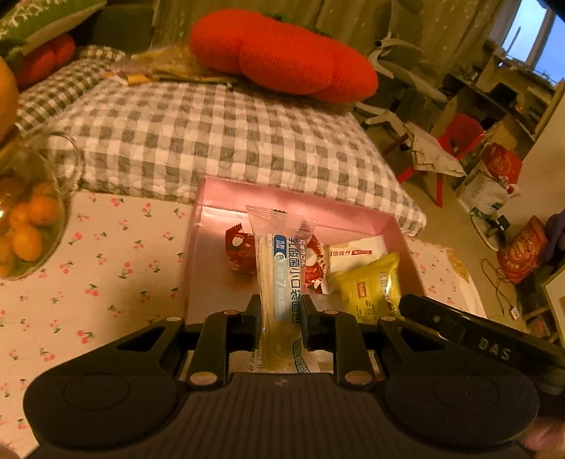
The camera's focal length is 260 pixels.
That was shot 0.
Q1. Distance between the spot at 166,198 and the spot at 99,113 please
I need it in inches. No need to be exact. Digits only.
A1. 6

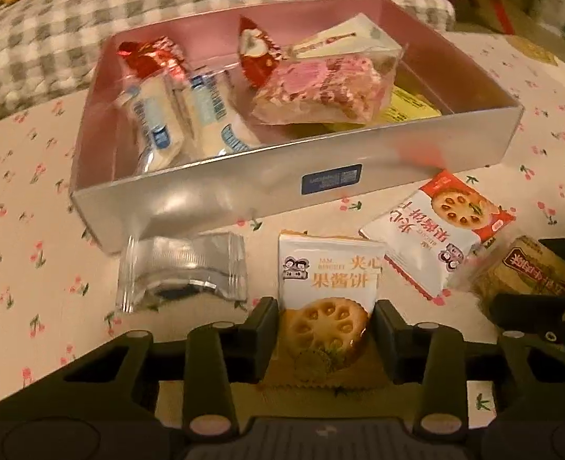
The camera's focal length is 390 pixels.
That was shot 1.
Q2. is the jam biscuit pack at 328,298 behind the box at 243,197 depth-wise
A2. no

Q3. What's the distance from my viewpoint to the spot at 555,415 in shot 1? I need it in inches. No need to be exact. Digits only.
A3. 2

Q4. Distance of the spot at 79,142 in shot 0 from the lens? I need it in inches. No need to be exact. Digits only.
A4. 9

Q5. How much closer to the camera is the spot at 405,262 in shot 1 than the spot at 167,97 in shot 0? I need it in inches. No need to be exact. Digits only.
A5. 5

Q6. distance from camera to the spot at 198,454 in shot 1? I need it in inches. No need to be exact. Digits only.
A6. 2

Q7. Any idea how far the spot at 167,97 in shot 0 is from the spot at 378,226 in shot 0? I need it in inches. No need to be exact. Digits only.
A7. 14

